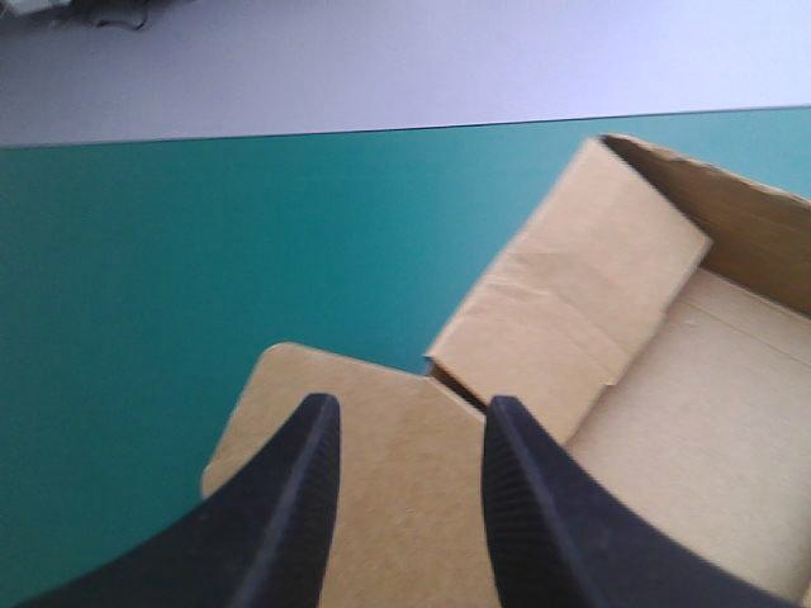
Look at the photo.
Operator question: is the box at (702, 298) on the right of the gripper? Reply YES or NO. YES
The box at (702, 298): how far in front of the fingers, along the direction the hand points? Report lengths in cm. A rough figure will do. 30cm
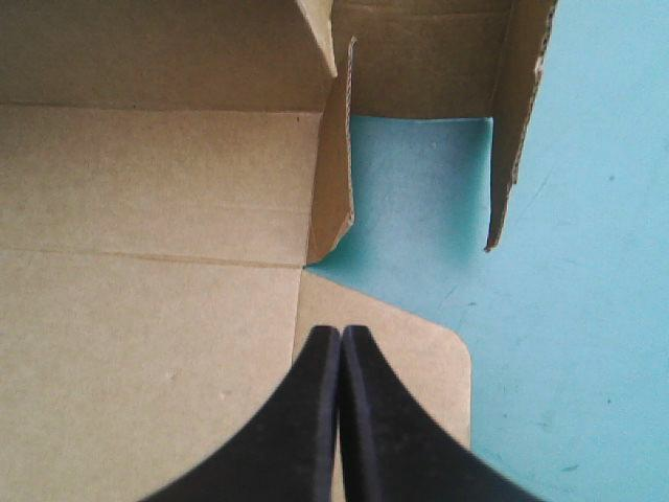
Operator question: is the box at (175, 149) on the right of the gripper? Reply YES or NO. NO
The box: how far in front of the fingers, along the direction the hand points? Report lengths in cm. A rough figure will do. 23cm
